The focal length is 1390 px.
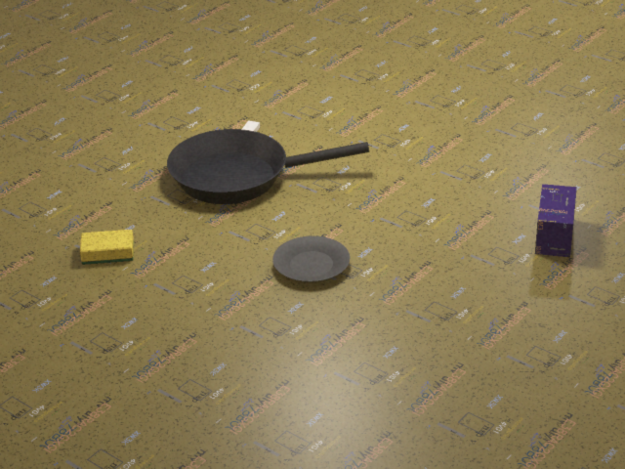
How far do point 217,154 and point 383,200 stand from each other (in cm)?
38.2

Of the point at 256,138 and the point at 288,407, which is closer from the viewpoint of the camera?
the point at 288,407

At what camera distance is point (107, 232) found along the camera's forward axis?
8.588 feet

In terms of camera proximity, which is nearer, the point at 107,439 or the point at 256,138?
the point at 107,439

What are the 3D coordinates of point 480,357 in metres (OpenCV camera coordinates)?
(0.283, 0.206, 2.338)

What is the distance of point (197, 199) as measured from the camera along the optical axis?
275.5cm

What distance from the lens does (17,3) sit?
3.52 metres

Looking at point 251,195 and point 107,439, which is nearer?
point 107,439

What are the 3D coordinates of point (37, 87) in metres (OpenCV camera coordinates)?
(-0.623, -0.333, 3.154)

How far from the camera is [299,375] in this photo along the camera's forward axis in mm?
2312

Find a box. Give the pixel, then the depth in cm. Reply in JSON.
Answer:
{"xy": [556, 220], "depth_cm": 253.1}

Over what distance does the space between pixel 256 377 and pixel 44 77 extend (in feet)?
3.89

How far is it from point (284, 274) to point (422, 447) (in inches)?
19.36

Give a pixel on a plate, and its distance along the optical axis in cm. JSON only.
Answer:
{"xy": [311, 258], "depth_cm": 257.6}

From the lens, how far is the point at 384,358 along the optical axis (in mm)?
2343

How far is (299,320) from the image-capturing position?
7.977 ft

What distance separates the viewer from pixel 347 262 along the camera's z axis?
2.54 meters

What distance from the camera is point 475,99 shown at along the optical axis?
3.06 meters

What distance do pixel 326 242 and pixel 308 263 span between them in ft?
0.20
